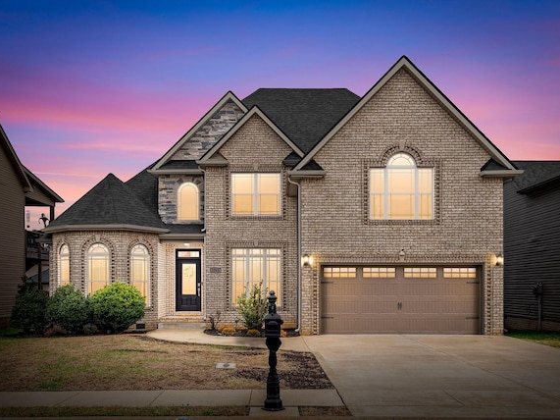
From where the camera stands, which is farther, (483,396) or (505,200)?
(505,200)

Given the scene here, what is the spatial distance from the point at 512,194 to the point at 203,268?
15.8 meters

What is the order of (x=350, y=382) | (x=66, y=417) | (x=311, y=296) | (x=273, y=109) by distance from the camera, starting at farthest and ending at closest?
1. (x=273, y=109)
2. (x=311, y=296)
3. (x=350, y=382)
4. (x=66, y=417)

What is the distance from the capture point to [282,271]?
22.8 m

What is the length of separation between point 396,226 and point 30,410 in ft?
46.3

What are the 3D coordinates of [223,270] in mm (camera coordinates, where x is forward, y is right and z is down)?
(22784, -2262, 2397)

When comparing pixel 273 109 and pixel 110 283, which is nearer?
pixel 110 283

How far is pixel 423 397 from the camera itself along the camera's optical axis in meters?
10.1

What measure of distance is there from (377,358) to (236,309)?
9.06 meters

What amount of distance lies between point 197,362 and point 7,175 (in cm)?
1790

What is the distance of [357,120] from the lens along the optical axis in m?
20.6

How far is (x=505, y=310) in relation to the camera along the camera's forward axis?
2971 centimetres

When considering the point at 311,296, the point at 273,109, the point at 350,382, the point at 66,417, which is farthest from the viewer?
the point at 273,109

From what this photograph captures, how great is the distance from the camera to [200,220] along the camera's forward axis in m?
24.3

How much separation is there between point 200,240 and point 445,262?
31.8 ft

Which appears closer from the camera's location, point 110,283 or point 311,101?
point 110,283

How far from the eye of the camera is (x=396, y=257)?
2031cm

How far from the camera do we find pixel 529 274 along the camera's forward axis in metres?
27.0

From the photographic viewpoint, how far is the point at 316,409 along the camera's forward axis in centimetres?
922

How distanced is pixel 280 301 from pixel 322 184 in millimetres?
5290

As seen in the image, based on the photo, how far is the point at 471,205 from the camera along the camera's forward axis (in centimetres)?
2038

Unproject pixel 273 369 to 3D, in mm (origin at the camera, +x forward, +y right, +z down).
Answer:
(9476, -114, 2633)

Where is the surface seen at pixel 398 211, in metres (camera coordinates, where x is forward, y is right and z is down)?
(20.51, 4.24, 0.05)
